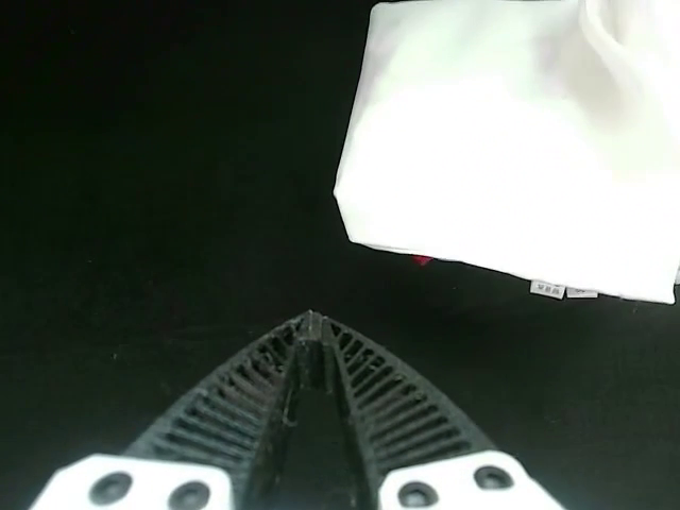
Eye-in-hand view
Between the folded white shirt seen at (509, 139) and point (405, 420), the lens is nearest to point (405, 420).
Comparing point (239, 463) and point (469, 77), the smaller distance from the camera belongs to point (239, 463).
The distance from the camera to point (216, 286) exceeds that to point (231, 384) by eighteen centimetres.
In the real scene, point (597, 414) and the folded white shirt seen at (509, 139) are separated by sixteen centimetres, point to point.
